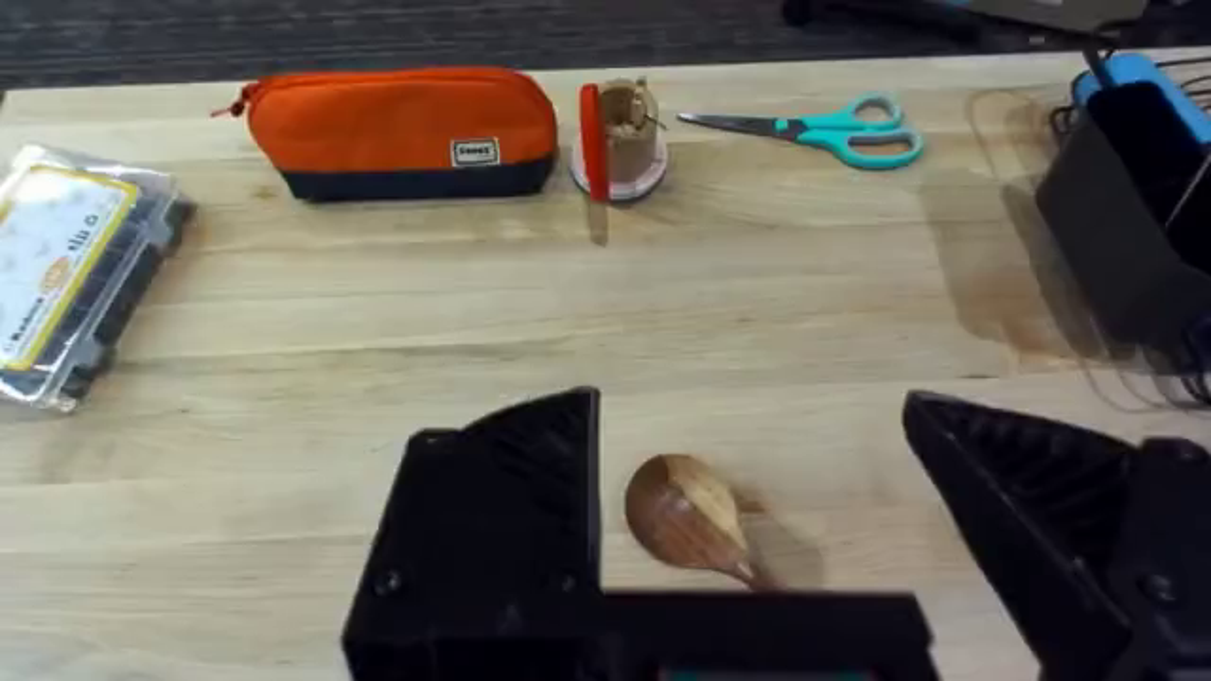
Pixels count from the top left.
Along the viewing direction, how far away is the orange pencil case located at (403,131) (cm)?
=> 51.7
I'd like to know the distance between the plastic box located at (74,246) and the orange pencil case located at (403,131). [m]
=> 0.257
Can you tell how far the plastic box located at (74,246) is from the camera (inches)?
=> 20.1
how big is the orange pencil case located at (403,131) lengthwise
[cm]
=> 23.2
